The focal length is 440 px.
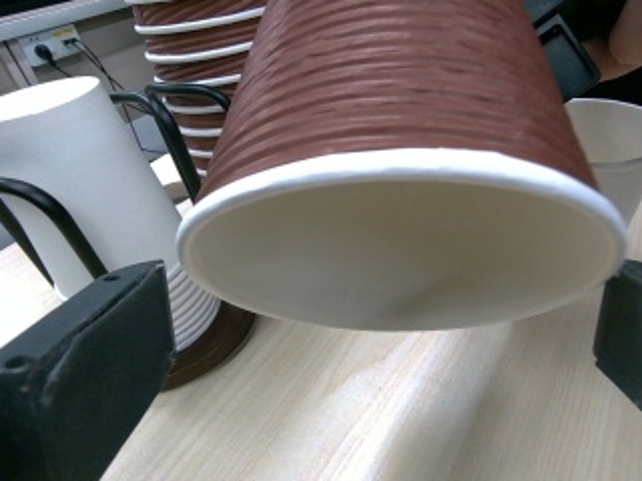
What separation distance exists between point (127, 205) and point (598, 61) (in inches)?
7.99

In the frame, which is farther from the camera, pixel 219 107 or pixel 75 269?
pixel 219 107

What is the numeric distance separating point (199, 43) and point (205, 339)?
15.8 cm

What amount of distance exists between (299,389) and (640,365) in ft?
0.576

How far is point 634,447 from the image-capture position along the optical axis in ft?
0.562

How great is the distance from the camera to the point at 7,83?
52.01 inches

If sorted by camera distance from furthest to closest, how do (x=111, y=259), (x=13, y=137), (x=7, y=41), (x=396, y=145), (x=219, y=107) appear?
(x=7, y=41), (x=219, y=107), (x=111, y=259), (x=13, y=137), (x=396, y=145)

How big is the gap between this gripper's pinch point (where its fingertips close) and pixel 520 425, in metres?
0.128

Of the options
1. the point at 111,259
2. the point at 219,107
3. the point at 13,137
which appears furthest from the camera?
the point at 219,107

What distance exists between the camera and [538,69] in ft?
0.270

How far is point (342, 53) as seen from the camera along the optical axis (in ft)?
0.253

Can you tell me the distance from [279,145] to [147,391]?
2.00 inches

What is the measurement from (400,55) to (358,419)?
0.175 m

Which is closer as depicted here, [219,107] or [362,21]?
[362,21]

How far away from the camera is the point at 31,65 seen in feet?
4.379

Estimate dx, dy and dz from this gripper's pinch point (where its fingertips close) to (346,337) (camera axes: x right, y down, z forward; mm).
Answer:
(-3, 47, 132)

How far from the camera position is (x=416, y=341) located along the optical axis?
0.234 m

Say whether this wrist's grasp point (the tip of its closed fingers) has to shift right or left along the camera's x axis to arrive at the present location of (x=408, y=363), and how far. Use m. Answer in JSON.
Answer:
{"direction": "right", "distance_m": 0.029}

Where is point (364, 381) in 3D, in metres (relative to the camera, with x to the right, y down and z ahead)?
(0.022, 0.072, 0.220)

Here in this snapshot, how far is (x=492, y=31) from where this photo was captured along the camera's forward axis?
0.081 m

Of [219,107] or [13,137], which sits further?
[219,107]

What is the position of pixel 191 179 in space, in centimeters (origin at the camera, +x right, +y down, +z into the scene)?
(-6.6, -3.1, 22.8)

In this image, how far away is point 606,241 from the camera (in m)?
0.071

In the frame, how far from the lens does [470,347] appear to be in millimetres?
224

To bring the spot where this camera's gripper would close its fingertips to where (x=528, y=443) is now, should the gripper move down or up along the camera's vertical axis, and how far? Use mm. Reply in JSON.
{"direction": "down", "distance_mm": 80}

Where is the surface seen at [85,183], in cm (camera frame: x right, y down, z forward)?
(-9.8, -2.4, 18.7)

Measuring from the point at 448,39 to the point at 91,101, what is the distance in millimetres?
161
